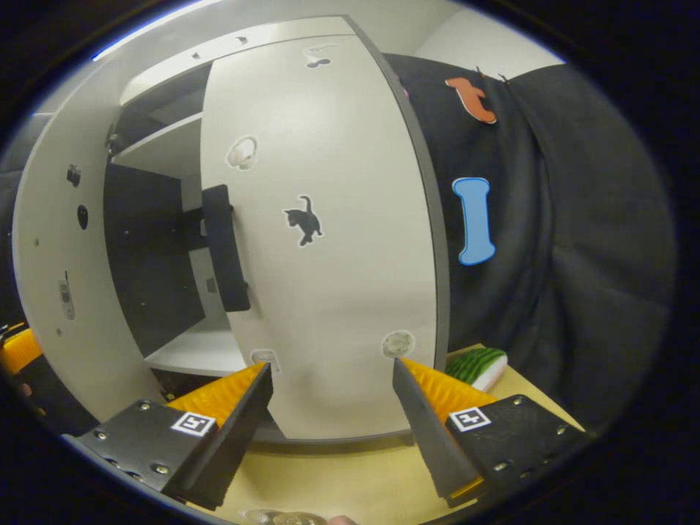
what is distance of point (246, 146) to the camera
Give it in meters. 0.219
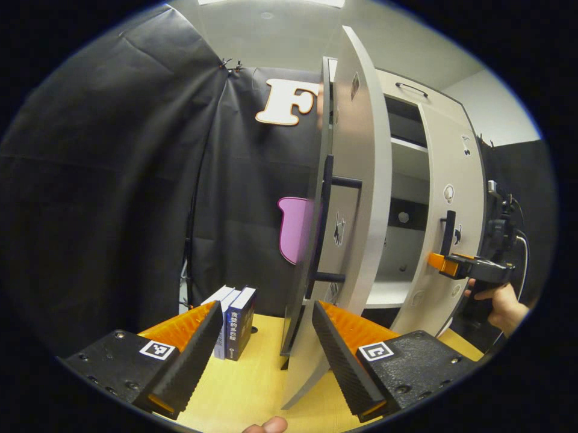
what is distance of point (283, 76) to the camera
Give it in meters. 0.675
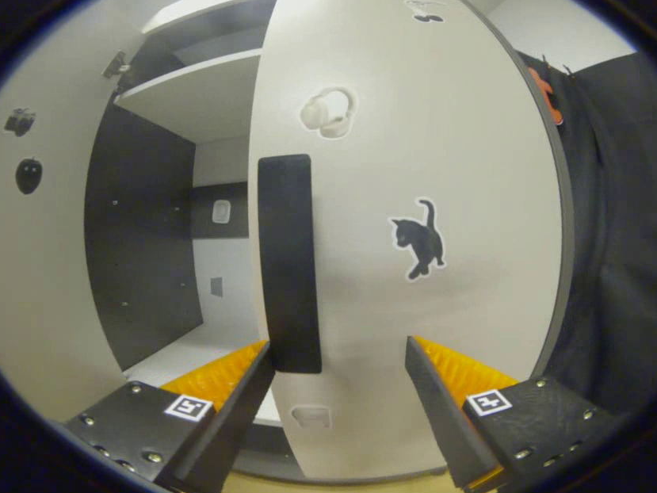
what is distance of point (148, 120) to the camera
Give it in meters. 0.287
